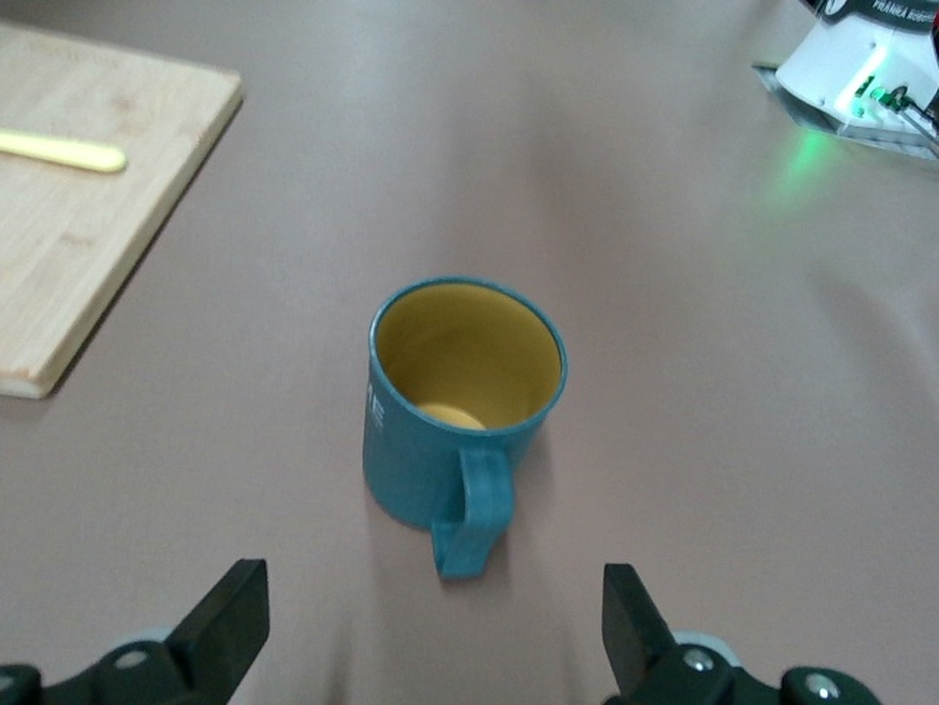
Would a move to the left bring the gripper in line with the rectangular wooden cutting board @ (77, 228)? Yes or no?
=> Yes
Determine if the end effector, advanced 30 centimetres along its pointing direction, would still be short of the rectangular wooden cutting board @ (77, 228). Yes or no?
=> No
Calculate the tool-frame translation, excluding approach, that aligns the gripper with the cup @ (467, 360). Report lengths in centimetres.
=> right by 0.7, up by 5.1
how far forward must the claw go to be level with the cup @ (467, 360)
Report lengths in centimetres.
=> 12.5
